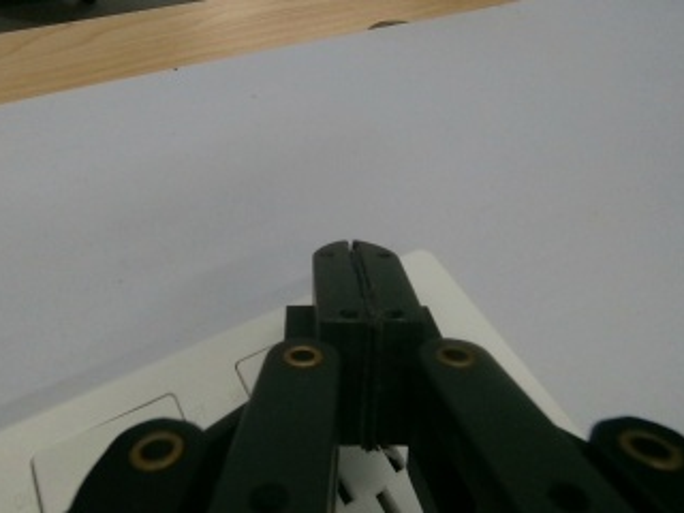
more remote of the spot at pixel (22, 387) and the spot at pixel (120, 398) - the spot at pixel (22, 387)
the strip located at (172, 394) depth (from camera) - 98 mm
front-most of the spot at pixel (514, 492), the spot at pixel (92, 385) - the spot at pixel (514, 492)
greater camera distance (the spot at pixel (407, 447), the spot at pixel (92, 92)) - the spot at pixel (92, 92)
